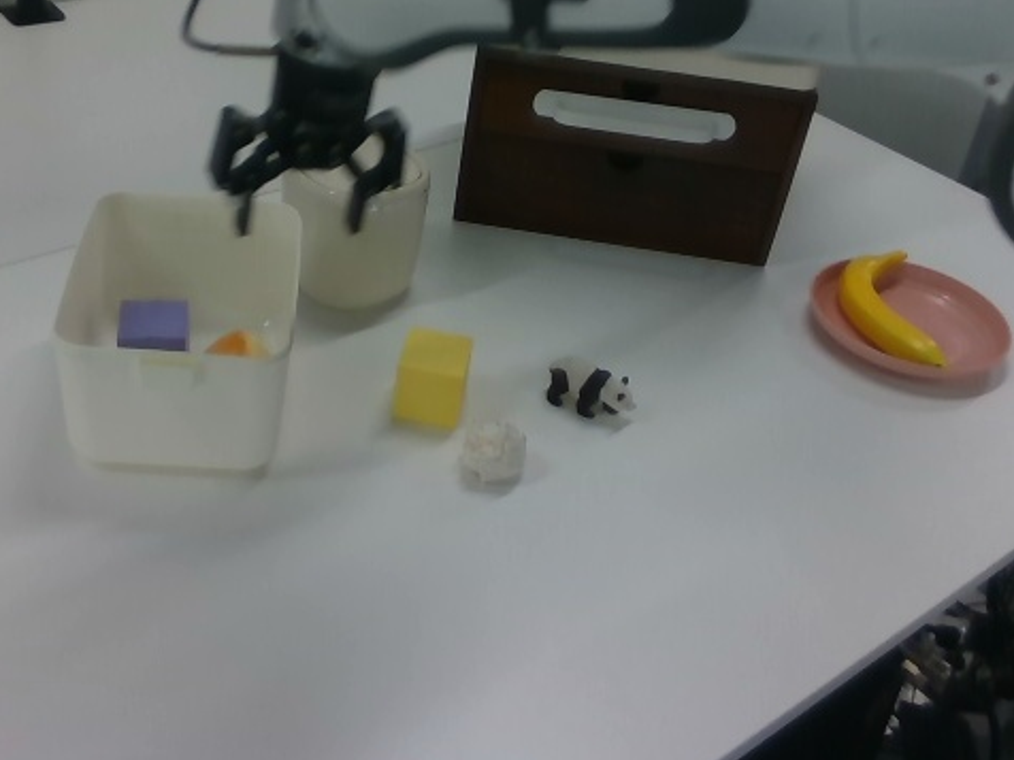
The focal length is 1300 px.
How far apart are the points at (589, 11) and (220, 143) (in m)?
0.355
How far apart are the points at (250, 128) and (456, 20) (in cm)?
26.6
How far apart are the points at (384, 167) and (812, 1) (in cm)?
42.2
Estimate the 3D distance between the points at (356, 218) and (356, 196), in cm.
1.7
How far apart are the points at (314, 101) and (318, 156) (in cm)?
6.8
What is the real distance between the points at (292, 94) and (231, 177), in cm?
8.5
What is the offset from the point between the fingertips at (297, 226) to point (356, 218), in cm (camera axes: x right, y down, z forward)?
4.7, -0.7, -0.2
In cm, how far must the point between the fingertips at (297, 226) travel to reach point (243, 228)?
4.9
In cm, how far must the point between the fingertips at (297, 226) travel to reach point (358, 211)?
5.0
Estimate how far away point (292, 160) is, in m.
0.962
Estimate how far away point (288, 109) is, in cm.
92.8
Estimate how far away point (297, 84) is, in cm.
91.3
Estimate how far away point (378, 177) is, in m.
1.009
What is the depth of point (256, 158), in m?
0.975
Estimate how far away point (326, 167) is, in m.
0.983
